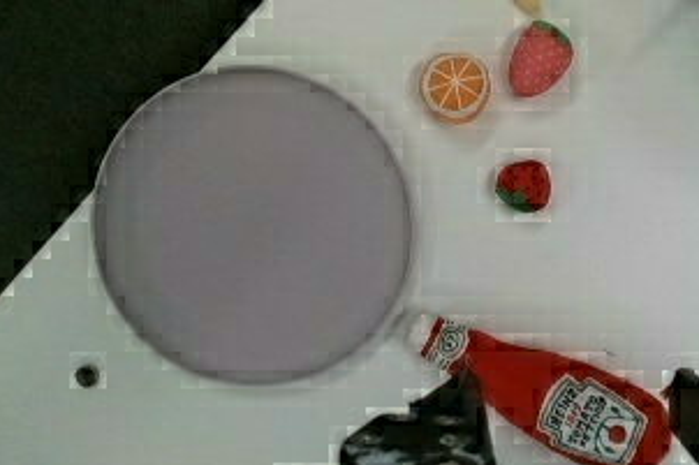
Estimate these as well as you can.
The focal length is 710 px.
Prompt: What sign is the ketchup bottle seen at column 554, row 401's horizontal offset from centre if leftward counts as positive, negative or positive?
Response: negative

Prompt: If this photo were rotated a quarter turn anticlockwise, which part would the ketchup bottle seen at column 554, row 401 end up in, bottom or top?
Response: top

